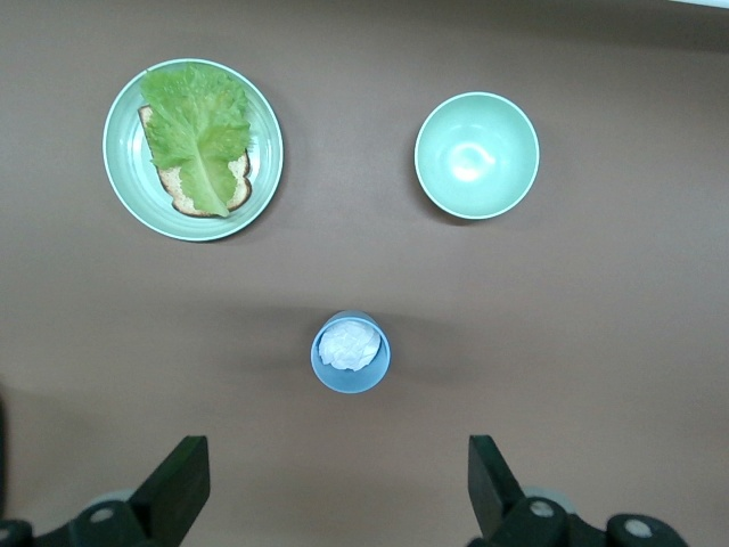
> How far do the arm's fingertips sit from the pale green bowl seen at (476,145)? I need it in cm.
That's about 43.0 centimeters.
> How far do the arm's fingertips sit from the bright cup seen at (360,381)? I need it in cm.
That's about 31.7 centimeters.
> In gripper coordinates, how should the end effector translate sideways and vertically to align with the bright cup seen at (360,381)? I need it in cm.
It's 0.2 centimeters to the right and 7.6 centimeters down.
